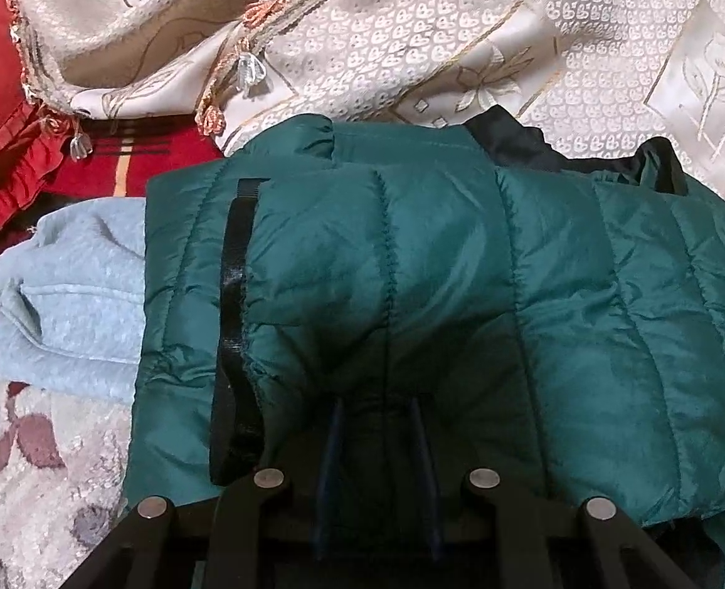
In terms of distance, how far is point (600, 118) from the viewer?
0.736 ft

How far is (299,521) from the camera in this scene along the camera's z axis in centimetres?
6.2

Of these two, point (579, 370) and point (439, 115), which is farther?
point (439, 115)

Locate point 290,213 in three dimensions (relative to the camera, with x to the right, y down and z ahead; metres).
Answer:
(-0.022, -0.025, 0.116)

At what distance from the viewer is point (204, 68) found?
0.225m

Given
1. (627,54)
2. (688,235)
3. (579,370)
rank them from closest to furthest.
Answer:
(579,370)
(688,235)
(627,54)

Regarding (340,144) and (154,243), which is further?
(340,144)

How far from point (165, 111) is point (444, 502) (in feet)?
0.968

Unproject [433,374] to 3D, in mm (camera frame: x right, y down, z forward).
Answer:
(21, 24, 112)

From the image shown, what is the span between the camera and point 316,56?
222mm

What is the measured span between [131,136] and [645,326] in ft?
1.225

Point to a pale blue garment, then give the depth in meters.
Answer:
(66,300), 0.189 meters

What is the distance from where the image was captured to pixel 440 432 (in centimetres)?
8.9

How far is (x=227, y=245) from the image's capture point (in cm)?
11.0

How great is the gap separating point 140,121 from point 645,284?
1.199 ft

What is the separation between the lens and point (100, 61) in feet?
0.706

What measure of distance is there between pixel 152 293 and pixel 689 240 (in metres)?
0.245

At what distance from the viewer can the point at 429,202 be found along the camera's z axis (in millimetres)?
123

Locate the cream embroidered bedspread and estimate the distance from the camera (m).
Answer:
(505, 12), 0.185 m

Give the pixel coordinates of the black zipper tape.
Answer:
(232, 287)
